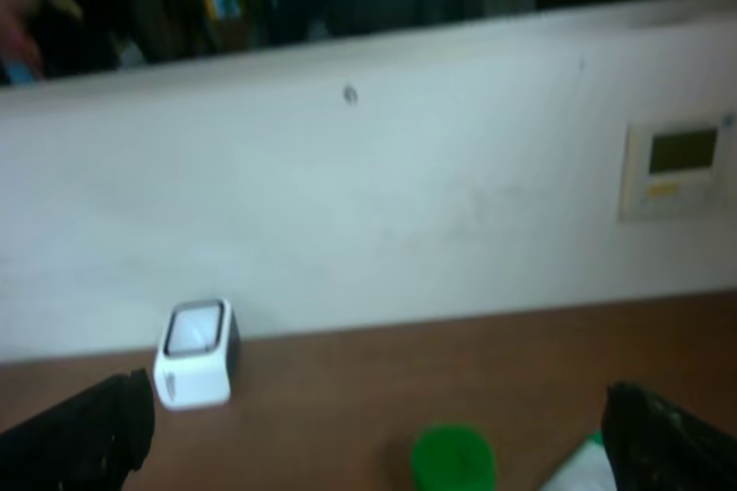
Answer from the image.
Question: Which way is the green ribbed lid seen at (452,457) from the fingertips, left or right, and how far (centimetres)? Round it. Return JSON. Positive means left.
Answer: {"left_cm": -7}

Question: 7 cm forward along the gripper axis — would that still leave it short of the green ribbed lid seen at (452,457)? Return JSON.
Answer: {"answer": true}

Question: in the cam frame, jaws up or down toward the green ribbed lid seen at (452,457)
Return JSON.
Answer: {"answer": "down"}

